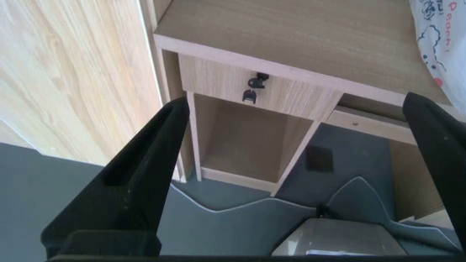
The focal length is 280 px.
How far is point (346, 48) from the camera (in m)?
0.44
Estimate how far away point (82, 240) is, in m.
0.07
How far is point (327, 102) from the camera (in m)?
0.45
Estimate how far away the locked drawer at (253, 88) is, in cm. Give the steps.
Physical span: about 25.5 cm
Opposite edges: (181, 71), (333, 107)
Apparent span = sqrt((333 - 181)^2 + (107 - 71)^2) = 156 px
Distance from the camera = focal length * physical span / apparent span = 280 * 25.5 / 156 = 45.8 cm
